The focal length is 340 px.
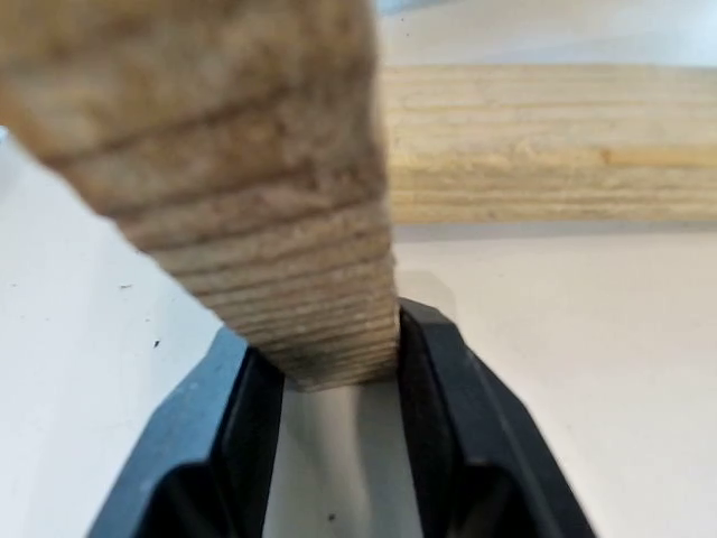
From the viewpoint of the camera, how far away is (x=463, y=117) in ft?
0.308

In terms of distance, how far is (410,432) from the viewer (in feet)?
0.236

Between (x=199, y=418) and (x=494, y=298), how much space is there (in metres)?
0.085

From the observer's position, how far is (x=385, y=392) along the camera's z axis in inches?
3.60

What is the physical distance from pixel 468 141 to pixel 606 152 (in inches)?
1.34

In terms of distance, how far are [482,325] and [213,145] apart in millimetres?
86

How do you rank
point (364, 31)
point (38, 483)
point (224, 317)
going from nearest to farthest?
point (364, 31), point (224, 317), point (38, 483)

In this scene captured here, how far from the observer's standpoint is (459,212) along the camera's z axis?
0.324 feet

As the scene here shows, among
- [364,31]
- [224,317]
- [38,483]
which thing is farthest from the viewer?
[38,483]

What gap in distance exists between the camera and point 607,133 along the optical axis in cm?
8.7

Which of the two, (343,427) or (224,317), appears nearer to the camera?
(224,317)

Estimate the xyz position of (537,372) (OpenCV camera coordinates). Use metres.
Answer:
(0.050, 0.023, 0.093)

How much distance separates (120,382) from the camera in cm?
10.0

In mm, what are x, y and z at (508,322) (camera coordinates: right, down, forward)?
(46, 10, 100)

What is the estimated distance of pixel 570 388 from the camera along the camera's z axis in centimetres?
9.1

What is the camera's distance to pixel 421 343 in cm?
6.7

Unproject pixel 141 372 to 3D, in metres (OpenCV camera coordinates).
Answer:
(-0.063, 0.025, 0.101)

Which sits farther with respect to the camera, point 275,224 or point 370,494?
point 370,494

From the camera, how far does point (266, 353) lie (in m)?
0.069

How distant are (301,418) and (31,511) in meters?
0.073

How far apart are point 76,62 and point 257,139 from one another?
0.017 meters

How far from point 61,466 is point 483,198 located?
136mm

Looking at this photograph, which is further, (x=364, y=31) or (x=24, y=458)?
(x=24, y=458)
